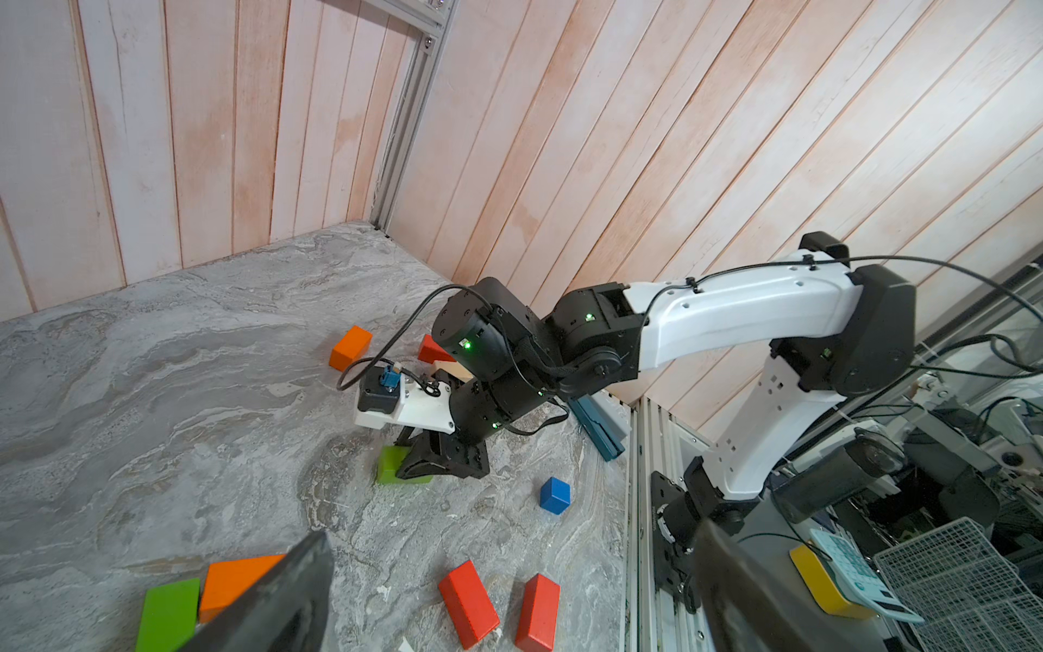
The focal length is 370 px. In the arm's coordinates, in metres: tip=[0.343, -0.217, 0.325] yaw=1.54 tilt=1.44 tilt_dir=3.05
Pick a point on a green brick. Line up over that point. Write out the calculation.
Green brick: at (171, 601)
Where the gripper would land: below the image
Offset right in the image ≈ -0.134 m
Offset up in the image ≈ 0.058 m
Image right, in the arm's axes = (cos(yaw), sin(yaw)) = (cos(1.54), sin(1.54)) = (0.031, 1.000)
Image up, in the arm's axes = (-sin(yaw), cos(yaw)) = (-1.000, 0.031)
Move = offset right × image right + offset up × image up = -0.134 × (0.031, 1.000) + 0.058 × (-1.000, 0.031) = (-0.062, -0.132) m
Goal = tip + move = (0.343, -0.217) + (-0.062, -0.132) = (0.281, -0.349) m
Length of the move = √((-0.062)² + (-0.132)²) = 0.146 m
Already lined up (within 0.02 m)? 0.146 ≥ 0.02, so no
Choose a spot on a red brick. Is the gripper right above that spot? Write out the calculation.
Red brick: at (465, 596)
Where the gripper would land: below the image
Offset right in the image ≈ 0.084 m
Offset up in the image ≈ 0.101 m
Image right, in the arm's axes = (cos(yaw), sin(yaw)) = (cos(1.54), sin(1.54)) = (0.031, 1.000)
Image up, in the arm's axes = (-sin(yaw), cos(yaw)) = (-1.000, 0.031)
Move = offset right × image right + offset up × image up = 0.084 × (0.031, 1.000) + 0.101 × (-1.000, 0.031) = (-0.098, 0.087) m
Goal = tip + move = (0.343, -0.217) + (-0.098, 0.087) = (0.245, -0.130) m
Length of the move = √((-0.098)² + 0.087²) = 0.131 m
Lined up (within 0.02 m)? 0.131 ≥ 0.02, so no
